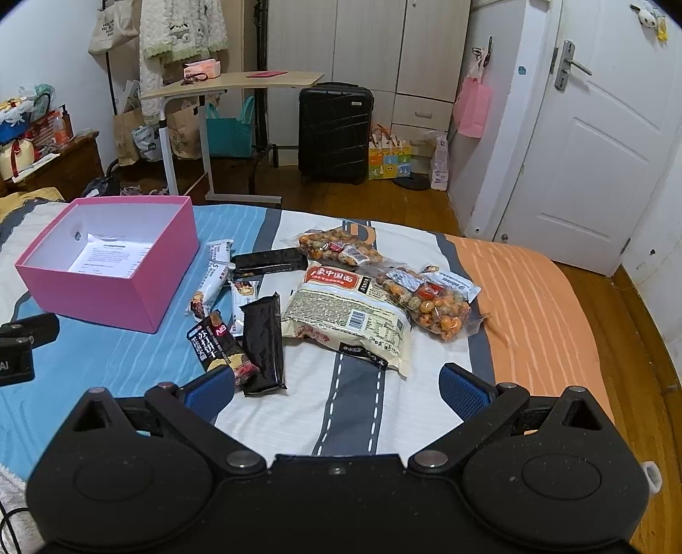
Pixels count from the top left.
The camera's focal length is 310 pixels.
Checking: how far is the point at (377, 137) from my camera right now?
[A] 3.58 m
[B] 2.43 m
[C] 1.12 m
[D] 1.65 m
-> D
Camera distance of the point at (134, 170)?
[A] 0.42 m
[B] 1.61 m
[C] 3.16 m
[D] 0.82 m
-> B
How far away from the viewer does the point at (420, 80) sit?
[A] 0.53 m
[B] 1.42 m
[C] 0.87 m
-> B
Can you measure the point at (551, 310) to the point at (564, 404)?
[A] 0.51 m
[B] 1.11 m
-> A
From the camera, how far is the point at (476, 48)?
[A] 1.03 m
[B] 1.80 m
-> A
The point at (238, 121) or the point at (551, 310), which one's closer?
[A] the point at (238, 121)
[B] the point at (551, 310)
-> B
